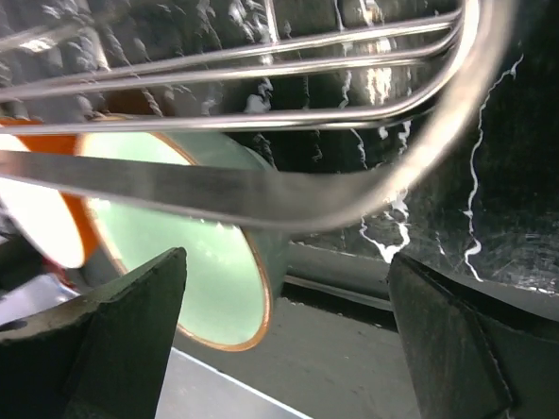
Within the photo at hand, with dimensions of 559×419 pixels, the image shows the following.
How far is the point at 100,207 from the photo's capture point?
0.646ft

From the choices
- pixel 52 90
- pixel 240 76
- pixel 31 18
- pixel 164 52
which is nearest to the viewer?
pixel 240 76

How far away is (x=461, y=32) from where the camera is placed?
4.58 inches

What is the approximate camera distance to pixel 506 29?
4.29 inches

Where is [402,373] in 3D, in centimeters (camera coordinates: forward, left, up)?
(20.6, -7.0, -9.3)

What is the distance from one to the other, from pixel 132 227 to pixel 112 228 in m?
0.01

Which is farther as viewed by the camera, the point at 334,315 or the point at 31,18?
the point at 31,18

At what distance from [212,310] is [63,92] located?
0.21m

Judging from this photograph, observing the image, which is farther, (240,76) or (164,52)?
(164,52)

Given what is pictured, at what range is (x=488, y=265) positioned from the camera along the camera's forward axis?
0.15 m

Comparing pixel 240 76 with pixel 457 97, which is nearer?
pixel 457 97

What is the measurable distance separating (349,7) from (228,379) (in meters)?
0.33

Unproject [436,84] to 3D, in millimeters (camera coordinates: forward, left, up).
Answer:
(128, -55, 44)

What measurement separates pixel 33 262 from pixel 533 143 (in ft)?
1.75

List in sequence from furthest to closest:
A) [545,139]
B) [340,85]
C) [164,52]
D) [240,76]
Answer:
[164,52], [240,76], [340,85], [545,139]

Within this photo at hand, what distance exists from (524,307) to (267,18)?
160 millimetres

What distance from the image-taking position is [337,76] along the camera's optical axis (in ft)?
0.49

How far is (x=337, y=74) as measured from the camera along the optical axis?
0.485 feet

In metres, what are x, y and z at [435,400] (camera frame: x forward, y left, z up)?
(0.100, -0.043, -0.053)

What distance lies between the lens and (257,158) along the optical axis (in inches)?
7.18

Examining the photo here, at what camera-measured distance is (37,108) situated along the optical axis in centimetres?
32.1

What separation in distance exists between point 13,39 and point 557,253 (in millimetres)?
374

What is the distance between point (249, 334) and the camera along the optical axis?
0.16 metres
